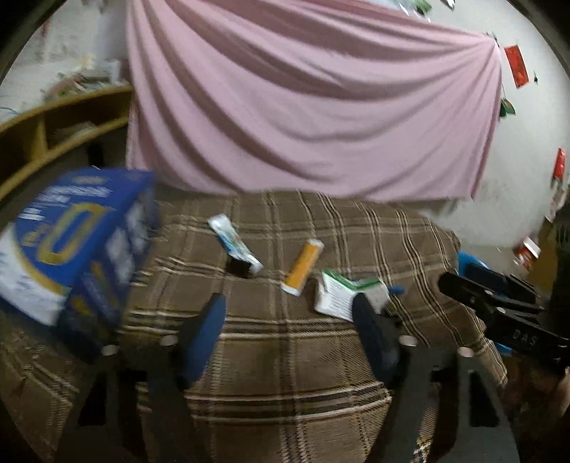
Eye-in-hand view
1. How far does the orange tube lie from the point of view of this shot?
That's 22.5 cm.
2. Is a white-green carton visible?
yes
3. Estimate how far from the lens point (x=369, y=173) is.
Maybe 88.5 cm.
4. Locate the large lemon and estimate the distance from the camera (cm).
I can't tell, because I don't see any large lemon.
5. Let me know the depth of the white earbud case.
I can't see the white earbud case here.
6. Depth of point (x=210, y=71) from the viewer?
Around 57.2 cm.
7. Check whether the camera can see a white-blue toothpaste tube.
yes
